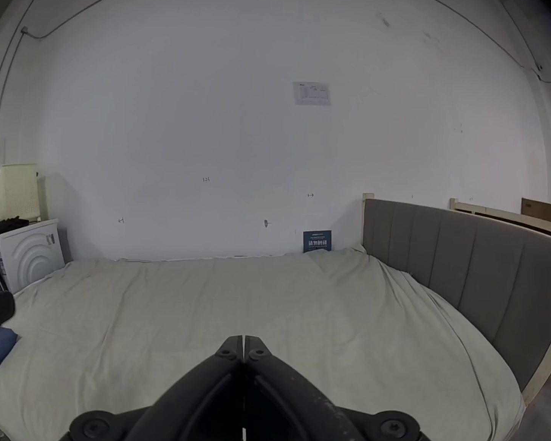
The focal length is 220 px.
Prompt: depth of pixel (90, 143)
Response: Approximately 1.103 m.

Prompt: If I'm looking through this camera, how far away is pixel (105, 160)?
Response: Looks like 1.135 m.

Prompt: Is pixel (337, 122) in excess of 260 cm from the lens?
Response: nope

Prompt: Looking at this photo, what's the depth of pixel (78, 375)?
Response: The camera is 0.254 m from pixel (78, 375).

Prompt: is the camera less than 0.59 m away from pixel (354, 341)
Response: yep

